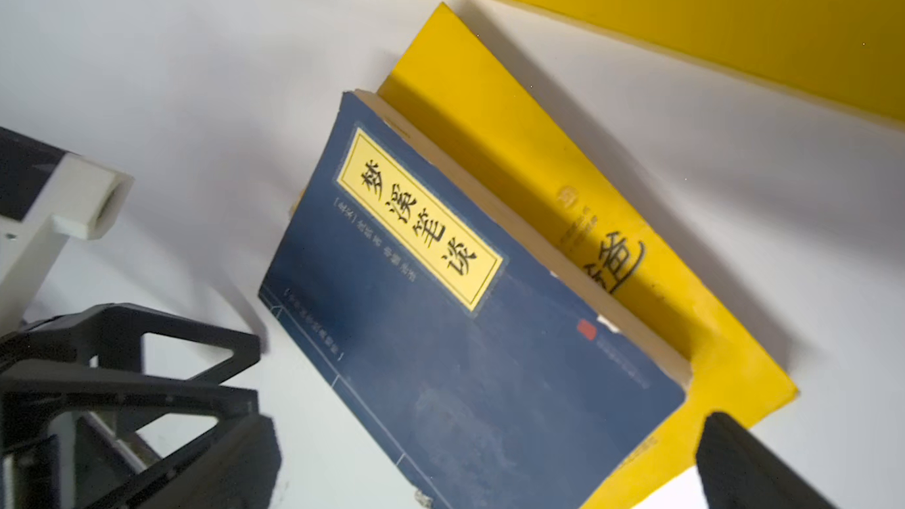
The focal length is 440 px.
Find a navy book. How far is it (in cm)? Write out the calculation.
Pixel: (501, 375)
Endpoints: (301, 199), (600, 483)
Size in the image = sqrt((600 - 301)^2 + (483 - 199)^2) = 412 px
Physical size: about 18.4 cm
Depth = focal length * physical size / size in the image = 440 * 18.4 / 412 = 19.7 cm
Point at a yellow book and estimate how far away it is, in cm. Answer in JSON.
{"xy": [496, 131], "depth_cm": 20.4}
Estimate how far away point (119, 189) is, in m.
0.206
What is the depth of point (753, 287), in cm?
17.5
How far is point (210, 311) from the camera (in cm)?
29.4
